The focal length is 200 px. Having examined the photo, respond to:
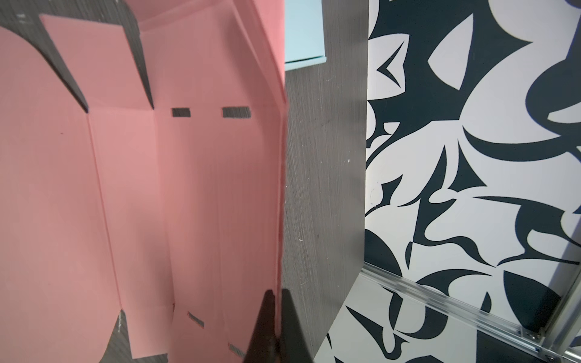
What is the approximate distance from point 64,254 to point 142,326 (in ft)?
0.30

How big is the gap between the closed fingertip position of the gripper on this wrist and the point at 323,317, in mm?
481

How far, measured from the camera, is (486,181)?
1.453 feet

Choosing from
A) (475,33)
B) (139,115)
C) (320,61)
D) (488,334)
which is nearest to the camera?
(139,115)

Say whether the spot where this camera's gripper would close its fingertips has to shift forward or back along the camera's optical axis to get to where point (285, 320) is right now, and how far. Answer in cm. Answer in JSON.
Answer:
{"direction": "back", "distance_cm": 2.3}

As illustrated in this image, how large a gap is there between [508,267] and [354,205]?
37.4cm

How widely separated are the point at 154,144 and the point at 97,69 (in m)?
0.05

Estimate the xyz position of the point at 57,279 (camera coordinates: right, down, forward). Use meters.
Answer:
(-0.142, 0.058, 0.131)

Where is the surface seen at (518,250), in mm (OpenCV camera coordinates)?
(540, 139, 454)

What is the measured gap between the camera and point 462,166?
0.46m

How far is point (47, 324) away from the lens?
0.430 ft

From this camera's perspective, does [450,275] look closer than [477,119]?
No

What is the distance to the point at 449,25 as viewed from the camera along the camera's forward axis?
1.265 feet

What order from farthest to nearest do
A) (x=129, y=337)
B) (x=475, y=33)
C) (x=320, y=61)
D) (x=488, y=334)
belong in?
(x=488, y=334), (x=475, y=33), (x=320, y=61), (x=129, y=337)

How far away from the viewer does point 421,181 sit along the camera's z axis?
0.52m

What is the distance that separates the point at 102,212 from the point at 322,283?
0.43 meters

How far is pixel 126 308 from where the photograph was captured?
0.17 meters

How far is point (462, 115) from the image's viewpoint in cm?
42.5

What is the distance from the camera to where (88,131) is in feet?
0.44

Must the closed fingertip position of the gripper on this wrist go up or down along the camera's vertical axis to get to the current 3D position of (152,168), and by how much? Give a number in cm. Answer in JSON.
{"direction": "up", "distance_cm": 6.2}

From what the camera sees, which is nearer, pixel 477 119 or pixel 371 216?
pixel 477 119

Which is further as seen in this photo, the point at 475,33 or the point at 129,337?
the point at 475,33

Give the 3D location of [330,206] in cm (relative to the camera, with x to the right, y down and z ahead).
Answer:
(11.2, 4.6, 42.4)

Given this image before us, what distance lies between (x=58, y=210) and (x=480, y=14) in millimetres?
622

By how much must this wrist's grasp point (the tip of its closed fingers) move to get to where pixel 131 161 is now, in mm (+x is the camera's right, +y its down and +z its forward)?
(-109, -66, 59)

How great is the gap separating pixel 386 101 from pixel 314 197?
1.049 feet

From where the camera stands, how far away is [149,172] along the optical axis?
0.534 feet
